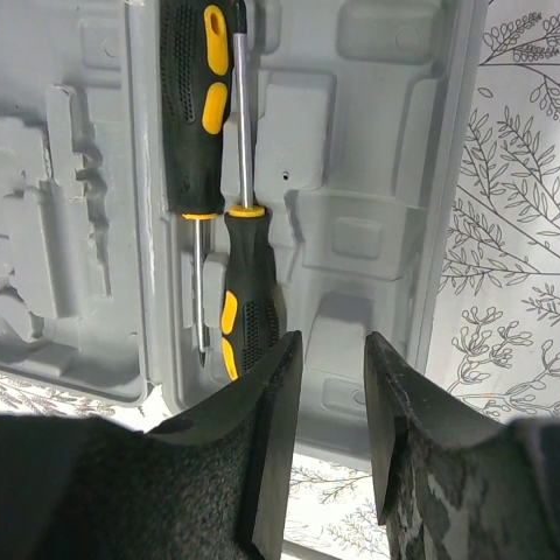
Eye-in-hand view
Q1. What's the remaining forward stroke to the screwdriver at pixel (x=249, y=317)?
A1. 3 cm

Q2. How big is the sideways gap from the hand to the screwdriver at pixel (x=249, y=317), and which way?
A) right: 3 cm B) left: 3 cm
A2. B

